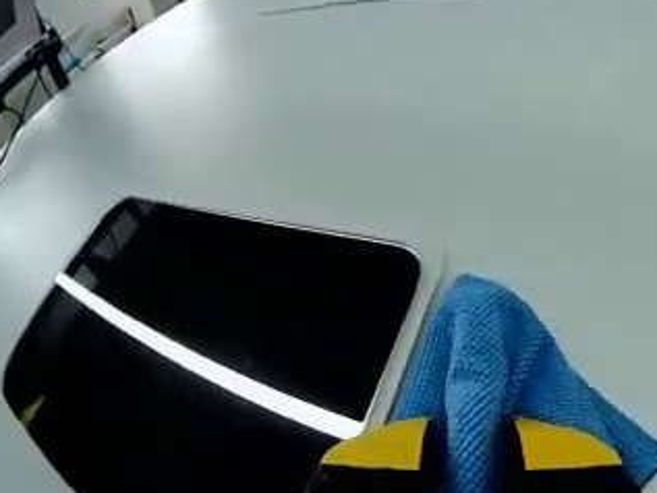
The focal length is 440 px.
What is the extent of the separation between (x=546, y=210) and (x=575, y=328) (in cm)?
6.0

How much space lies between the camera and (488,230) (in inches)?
6.80

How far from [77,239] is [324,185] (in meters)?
0.195

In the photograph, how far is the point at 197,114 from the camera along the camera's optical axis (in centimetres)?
35.0

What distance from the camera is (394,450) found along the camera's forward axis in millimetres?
88

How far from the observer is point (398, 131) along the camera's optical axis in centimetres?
24.0

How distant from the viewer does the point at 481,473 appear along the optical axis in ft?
0.292

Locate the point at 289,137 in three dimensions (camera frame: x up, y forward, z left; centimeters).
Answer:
(6.8, 27.2, 2.7)

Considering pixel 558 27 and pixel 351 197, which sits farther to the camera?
pixel 558 27

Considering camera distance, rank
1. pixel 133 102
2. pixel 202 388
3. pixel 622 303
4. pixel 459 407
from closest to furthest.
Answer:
pixel 459 407, pixel 622 303, pixel 202 388, pixel 133 102

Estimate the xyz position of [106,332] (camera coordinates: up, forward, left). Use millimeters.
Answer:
(-44, 203, 117)

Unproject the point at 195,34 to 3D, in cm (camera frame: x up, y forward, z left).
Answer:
(30.7, 58.4, 21.7)

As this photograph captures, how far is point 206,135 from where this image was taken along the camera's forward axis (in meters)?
0.315

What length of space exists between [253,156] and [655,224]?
227mm

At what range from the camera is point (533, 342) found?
0.388 ft

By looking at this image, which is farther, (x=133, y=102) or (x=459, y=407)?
(x=133, y=102)

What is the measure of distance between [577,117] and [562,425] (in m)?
0.178

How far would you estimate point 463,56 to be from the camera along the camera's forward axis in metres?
0.286

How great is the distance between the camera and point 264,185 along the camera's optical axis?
0.244 meters

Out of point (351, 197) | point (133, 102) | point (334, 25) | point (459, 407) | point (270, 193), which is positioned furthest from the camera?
point (133, 102)

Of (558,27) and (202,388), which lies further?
(558,27)

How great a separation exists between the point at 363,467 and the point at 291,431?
6.0cm

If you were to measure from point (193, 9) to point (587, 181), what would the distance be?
0.856 metres
